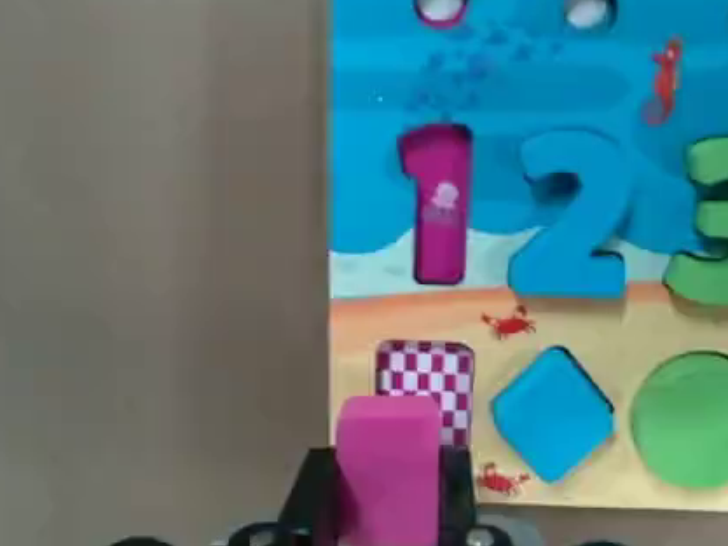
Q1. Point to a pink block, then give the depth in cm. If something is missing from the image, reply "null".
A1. <388, 471>, 14.8 cm

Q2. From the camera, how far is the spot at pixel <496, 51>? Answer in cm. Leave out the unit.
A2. 14.8

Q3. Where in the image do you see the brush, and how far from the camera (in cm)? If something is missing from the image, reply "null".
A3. null

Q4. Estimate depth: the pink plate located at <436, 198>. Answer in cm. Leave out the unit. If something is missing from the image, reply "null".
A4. null

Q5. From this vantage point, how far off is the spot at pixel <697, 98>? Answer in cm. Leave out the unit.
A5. 14.5

